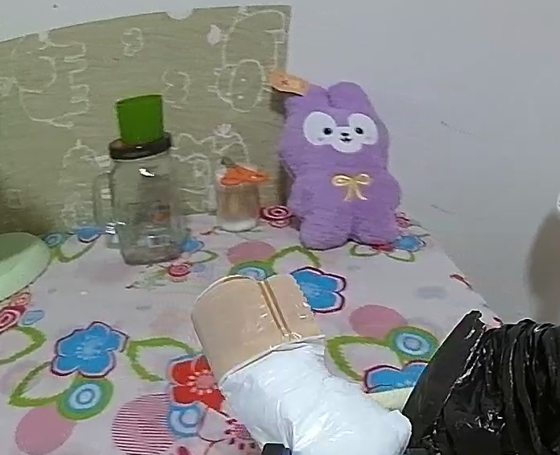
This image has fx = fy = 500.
dist the green patterned board at <174, 68> to the wrapped roll at <311, 414>: 588 mm.
depth excess of the purple plush rabbit at <343, 172> over the wrapped roll at <311, 414>: 459 mm.
further back: the surface at <66, 395> or the small orange-capped jar at <240, 196>: The small orange-capped jar at <240, 196>.
the green patterned board at <174, 68> z-depth: 622 mm.
camera distance the surface at <505, 30> minus the surface at <498, 436>: 517 mm.
viewer distance to the surface at <363, 160>: 582 mm.
